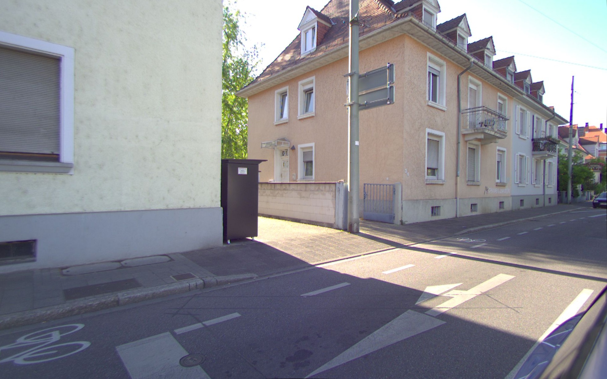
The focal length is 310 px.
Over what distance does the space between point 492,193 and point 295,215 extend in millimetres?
12862

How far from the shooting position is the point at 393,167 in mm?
12518

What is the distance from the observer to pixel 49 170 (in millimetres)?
5175

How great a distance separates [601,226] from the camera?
41.6 feet

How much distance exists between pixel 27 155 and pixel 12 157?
0.62ft

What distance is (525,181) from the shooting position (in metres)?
22.1

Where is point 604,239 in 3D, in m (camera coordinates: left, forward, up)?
(-9.16, 9.42, -1.54)

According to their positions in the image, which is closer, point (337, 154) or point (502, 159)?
point (337, 154)

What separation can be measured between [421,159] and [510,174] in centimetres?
1093

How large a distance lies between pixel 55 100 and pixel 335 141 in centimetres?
1116

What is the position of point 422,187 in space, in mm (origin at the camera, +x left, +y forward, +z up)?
(-5134, 13046, -78)

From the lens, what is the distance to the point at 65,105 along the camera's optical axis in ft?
17.6

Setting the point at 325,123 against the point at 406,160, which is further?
the point at 325,123

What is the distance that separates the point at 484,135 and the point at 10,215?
17.2 metres

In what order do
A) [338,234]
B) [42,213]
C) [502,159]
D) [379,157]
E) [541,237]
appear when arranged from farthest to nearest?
[502,159] > [379,157] > [541,237] > [338,234] > [42,213]

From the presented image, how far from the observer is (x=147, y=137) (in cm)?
622

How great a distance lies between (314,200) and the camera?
1096 centimetres

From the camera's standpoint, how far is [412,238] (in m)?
9.20

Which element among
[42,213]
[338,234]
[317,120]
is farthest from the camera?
[317,120]

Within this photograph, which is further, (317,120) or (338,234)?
(317,120)

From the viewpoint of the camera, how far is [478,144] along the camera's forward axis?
17.0 metres

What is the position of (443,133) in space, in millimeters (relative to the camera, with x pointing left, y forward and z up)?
(-6539, 14242, 2293)

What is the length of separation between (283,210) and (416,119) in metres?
6.35
